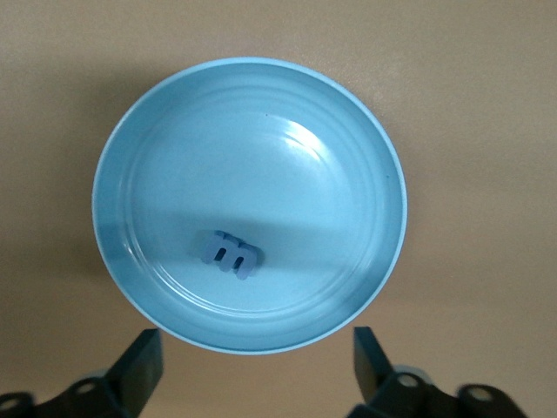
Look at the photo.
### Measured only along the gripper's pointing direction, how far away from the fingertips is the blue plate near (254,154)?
That'd be 0.068 metres.

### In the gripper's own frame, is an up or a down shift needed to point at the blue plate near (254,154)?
Move the gripper up.

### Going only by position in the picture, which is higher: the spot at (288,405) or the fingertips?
The fingertips are higher in the picture.

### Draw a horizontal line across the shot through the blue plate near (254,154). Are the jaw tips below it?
Yes.

